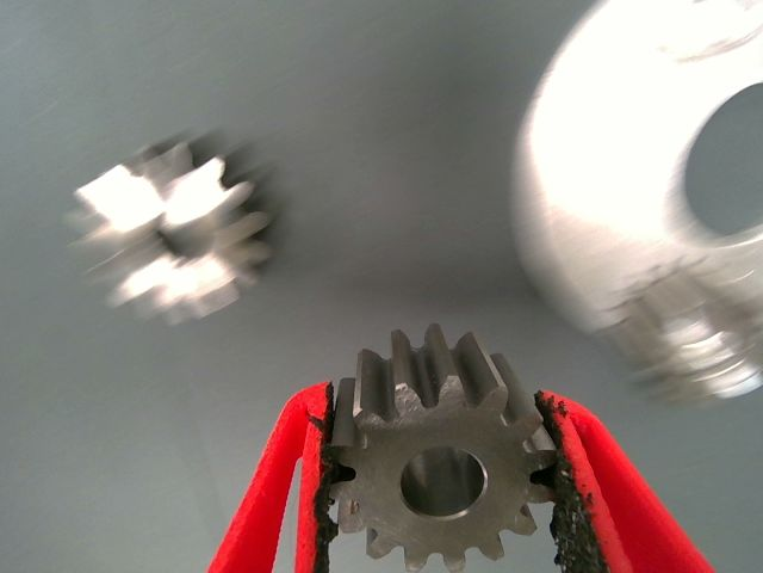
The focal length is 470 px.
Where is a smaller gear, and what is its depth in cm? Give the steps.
Position in the image: (435, 469)
Edge pixels: (331, 445), (554, 451)
Apparent span = √((554 − 331)² + (451 − 445)²) = 223 px
Physical span ≈ 3.8 cm
Distance = focal length × physical span / apparent span = 470 × 3.8 / 223 = 8.0 cm
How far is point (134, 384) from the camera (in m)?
0.193
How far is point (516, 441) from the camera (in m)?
0.080
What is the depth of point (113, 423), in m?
0.203
